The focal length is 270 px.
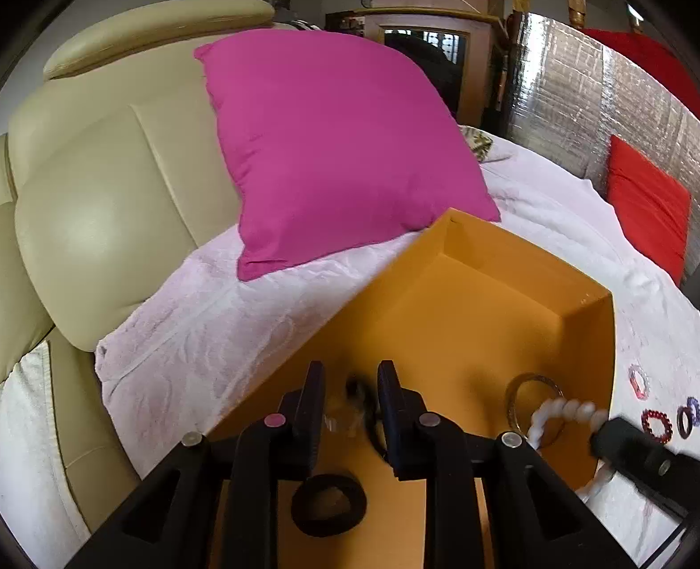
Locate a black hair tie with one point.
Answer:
(329, 505)

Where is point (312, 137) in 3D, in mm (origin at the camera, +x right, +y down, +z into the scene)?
(-37, -145, 239)

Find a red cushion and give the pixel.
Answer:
[647,206]

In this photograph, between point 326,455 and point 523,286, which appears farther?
point 523,286

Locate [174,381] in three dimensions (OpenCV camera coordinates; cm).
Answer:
(-16.0, 8.6, 19.9)

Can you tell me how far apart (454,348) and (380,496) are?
13.1 centimetres

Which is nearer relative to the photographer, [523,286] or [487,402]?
[487,402]

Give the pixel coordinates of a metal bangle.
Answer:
(534,405)

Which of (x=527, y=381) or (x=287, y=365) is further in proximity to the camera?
(x=527, y=381)

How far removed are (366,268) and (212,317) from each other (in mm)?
166

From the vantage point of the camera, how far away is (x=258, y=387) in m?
0.134

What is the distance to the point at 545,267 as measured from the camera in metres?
0.221

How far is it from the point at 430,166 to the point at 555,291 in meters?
0.203

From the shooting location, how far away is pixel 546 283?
228 millimetres

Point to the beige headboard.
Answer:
(96, 215)

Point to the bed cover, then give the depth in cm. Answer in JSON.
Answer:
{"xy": [207, 341], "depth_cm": 22.4}

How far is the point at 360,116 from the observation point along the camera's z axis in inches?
10.25

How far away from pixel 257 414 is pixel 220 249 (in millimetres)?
216

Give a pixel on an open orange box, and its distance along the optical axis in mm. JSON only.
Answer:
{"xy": [482, 313], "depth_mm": 238}

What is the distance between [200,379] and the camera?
200mm

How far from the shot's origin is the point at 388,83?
290 mm

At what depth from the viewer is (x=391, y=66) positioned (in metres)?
0.305

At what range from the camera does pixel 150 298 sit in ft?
0.824
